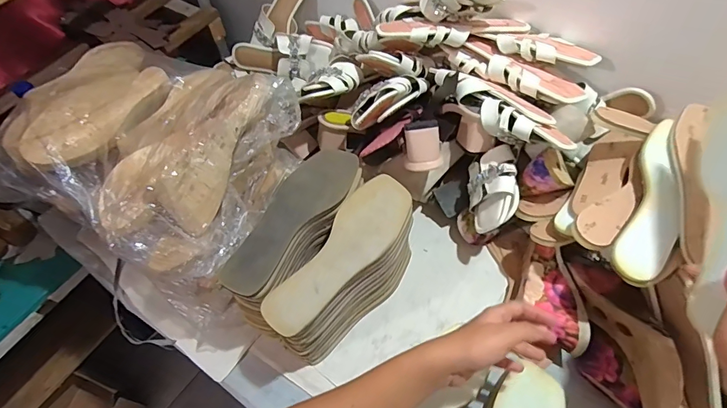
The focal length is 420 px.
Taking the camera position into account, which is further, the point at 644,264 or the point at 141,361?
the point at 141,361

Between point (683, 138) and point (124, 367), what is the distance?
4.910 ft

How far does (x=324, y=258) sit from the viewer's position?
509 millimetres

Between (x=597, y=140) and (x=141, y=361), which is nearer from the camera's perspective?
(x=597, y=140)

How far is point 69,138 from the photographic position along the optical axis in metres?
0.542

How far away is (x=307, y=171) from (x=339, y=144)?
18.4cm

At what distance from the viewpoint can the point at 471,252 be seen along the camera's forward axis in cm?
68.2

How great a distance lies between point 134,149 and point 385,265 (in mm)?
384

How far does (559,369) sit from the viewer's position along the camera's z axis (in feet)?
1.908

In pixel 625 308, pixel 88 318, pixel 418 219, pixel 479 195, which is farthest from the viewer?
pixel 88 318

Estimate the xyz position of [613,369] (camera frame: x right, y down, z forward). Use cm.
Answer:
(32.2, 21.4, 53.5)

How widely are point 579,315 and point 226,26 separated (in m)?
1.099

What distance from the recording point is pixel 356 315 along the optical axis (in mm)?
614

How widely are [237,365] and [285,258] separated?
208 mm

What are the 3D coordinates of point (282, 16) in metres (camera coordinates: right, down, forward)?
(-0.181, -0.420, 0.931)

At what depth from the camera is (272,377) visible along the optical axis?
600 mm

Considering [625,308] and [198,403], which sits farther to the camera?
[198,403]

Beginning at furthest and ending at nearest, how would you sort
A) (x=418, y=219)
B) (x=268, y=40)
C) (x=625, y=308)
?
(x=268, y=40) > (x=418, y=219) > (x=625, y=308)

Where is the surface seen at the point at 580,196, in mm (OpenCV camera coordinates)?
(297, -10, 569)

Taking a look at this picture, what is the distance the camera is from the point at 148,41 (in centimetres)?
100.2

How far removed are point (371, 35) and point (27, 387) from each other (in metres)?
1.343

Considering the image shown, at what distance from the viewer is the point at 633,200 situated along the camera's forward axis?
1.699 ft

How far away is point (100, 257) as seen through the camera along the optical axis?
2.451ft
